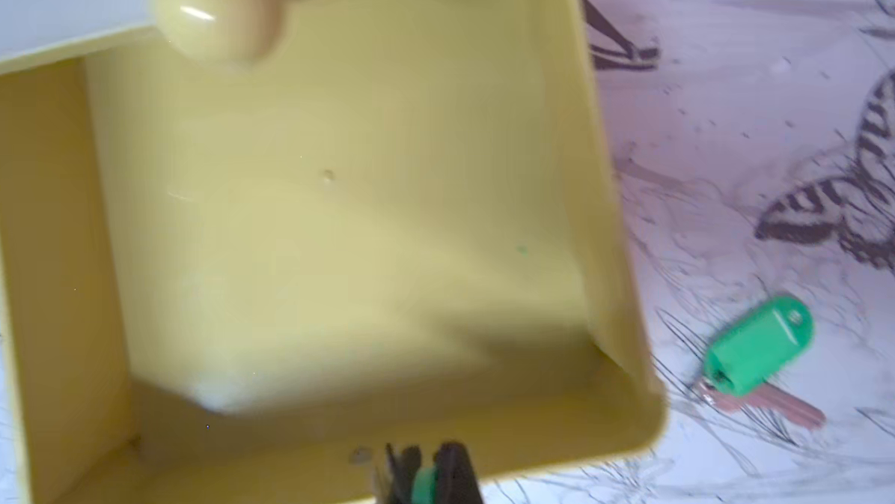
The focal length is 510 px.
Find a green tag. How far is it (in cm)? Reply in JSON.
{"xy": [770, 335], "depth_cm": 20.4}
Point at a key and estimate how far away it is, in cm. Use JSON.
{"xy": [765, 398], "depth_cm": 20.4}
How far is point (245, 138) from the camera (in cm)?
21.3
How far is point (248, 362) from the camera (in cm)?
20.8
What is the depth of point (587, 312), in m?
0.20
